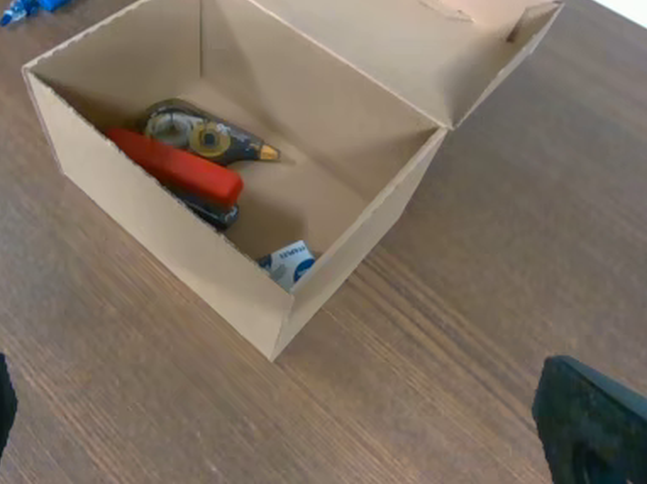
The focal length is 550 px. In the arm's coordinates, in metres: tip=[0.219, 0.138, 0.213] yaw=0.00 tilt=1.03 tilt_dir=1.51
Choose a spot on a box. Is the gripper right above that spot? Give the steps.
Box: at (339, 33)
Spot straight below the gripper: below the picture
Error right in the picture ≈ 0.050 m
Error up in the picture ≈ 0.242 m
Picture right, in the arm's axes = (cos(yaw), sin(yaw)) = (cos(0.00), sin(0.00)) = (1.000, 0.000)
Picture up, in the arm's axes = (-sin(yaw), cos(yaw)) = (0.000, 1.000)
Move = error right × picture right + error up × picture up = 0.050 × (1.000, 0.000) + 0.242 × (0.000, 1.000) = (0.050, 0.242) m
New position = tip + move = (0.219, 0.138) + (0.050, 0.242) = (0.269, 0.380) m
Length of the move = √(0.050² + 0.242²) = 0.247 m
Lined up (within 0.02 m)? 0.247 ≥ 0.02, so no
